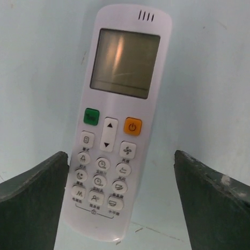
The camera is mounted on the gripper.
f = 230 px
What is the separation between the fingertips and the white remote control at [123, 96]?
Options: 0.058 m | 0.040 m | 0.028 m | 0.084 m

0.040 m

